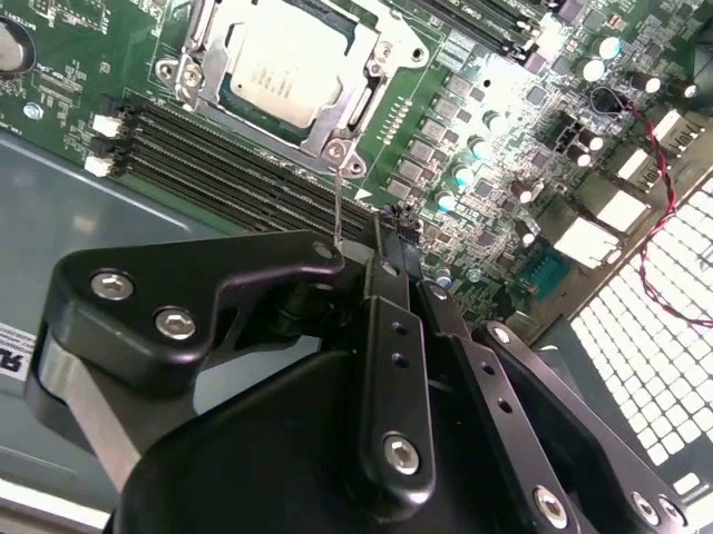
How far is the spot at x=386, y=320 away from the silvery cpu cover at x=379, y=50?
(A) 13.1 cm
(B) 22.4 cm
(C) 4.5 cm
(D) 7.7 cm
A
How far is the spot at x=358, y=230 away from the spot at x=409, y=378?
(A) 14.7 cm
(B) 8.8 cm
A
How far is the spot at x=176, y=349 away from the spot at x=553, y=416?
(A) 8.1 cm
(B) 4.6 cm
A
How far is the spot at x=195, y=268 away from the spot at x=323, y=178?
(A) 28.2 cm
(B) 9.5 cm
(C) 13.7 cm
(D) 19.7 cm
C
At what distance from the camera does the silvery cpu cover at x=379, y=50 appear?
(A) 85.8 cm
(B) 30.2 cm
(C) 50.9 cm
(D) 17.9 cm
D
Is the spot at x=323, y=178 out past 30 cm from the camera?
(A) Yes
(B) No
B
